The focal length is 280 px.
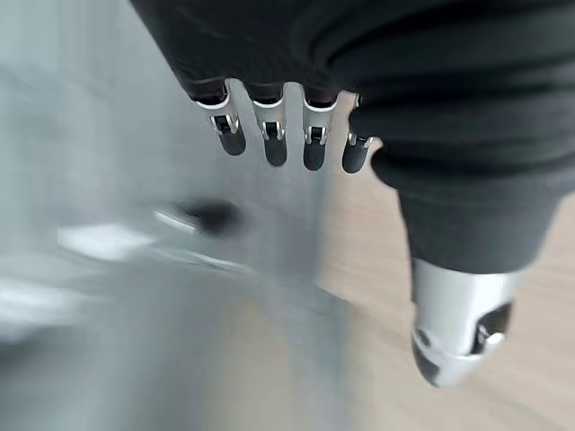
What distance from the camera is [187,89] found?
0.105m

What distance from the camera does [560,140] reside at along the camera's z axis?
0.138 ft

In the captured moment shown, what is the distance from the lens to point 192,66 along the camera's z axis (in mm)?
83

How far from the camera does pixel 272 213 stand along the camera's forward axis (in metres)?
0.615

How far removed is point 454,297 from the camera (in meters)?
0.066

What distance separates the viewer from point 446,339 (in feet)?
0.242

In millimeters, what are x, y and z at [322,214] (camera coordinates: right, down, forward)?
(65, -37, 630)

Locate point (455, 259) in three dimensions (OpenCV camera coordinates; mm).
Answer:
(35, 6, 60)

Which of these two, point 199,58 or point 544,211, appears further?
point 199,58

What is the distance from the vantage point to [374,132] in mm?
61

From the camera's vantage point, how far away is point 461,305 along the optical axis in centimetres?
6.7

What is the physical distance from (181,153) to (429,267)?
0.616 m

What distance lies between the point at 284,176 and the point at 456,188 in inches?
22.84

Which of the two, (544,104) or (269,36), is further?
(269,36)

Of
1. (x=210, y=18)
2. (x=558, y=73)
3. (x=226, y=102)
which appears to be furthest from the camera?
(x=226, y=102)

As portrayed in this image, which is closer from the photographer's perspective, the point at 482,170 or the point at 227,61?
the point at 482,170

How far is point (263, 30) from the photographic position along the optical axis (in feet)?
0.198

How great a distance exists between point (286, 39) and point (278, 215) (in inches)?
21.94

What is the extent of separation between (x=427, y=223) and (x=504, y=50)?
0.032m

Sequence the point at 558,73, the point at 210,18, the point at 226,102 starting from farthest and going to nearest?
the point at 226,102 > the point at 210,18 > the point at 558,73

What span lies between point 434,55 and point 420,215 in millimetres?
30

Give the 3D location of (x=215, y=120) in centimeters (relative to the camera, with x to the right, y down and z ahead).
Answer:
(-4.3, -6.0, 15.2)
